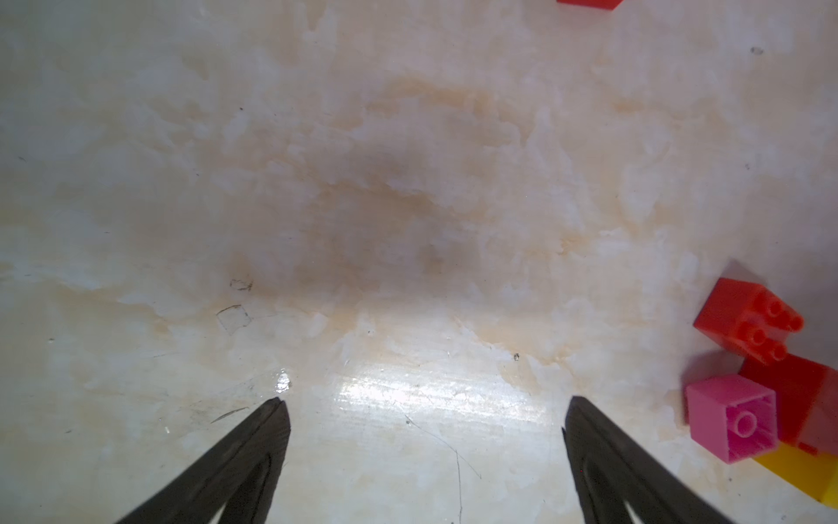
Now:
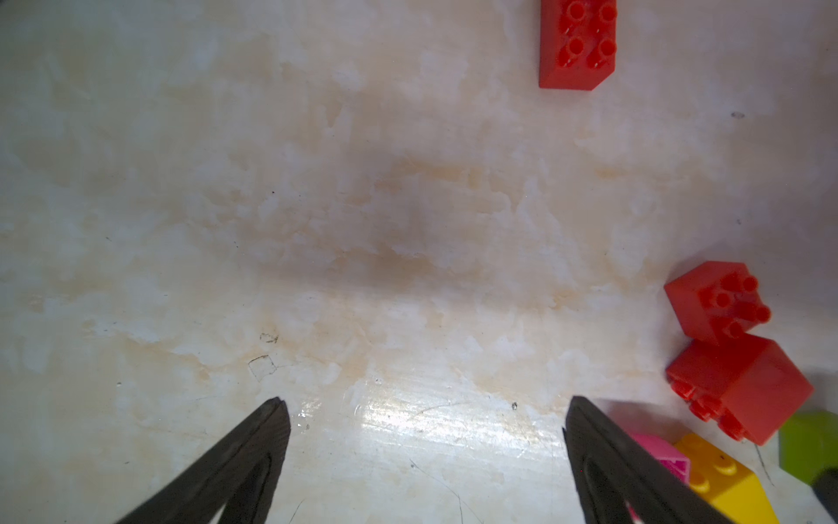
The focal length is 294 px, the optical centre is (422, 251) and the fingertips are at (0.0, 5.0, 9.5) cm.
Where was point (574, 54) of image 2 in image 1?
out of view
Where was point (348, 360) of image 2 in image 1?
[336, 309]
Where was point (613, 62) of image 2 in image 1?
out of view
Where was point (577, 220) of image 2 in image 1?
[589, 158]
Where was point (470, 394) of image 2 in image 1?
[470, 346]
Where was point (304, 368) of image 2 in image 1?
[284, 319]
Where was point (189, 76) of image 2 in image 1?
out of view
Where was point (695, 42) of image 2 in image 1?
out of view
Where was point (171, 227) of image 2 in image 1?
[110, 147]
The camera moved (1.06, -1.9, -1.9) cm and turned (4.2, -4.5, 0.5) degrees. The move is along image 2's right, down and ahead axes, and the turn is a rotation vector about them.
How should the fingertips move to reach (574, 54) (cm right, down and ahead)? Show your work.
In image 1: out of view, so can't triangulate
Estimated depth: about 14.7 cm
Right of the camera: about 7.6 cm
Down from the camera: about -9.2 cm
From the fingertips = (right, down, depth) - fingertips = (7.6, -9.2, 14.7) - (0.0, 5.0, 9.5) = (7.6, -14.2, 5.2) cm
Would closing now pinch that exact spot? no
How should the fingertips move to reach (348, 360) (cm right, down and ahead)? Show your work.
In image 1: (336, 309)
Lens distortion: small, but non-square pixels can throw off triangulation
Estimated depth: about 16.4 cm
Right of the camera: about -4.1 cm
Down from the camera: about 5.7 cm
From the fingertips = (right, down, depth) - fingertips = (-4.1, 5.7, 16.4) - (0.0, 5.0, 9.5) = (-4.1, 0.7, 6.9) cm
Would closing now pinch that exact spot? no
